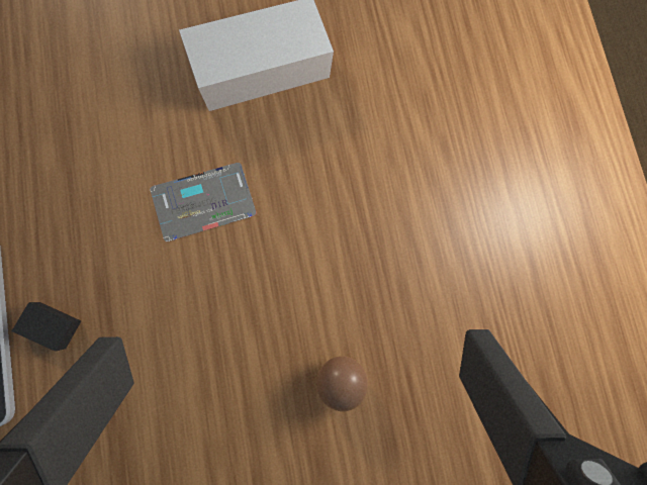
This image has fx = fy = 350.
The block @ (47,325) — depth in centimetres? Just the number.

29.0

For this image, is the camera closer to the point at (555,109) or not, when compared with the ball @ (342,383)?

no

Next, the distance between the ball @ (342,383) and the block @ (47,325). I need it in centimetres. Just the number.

24.5

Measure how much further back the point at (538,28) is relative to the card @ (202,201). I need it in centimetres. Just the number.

5.7

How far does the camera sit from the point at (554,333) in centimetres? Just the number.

33.7

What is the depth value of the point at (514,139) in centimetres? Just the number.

36.4

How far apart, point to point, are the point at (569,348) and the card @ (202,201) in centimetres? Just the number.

37.2

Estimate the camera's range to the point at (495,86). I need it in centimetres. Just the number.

37.1

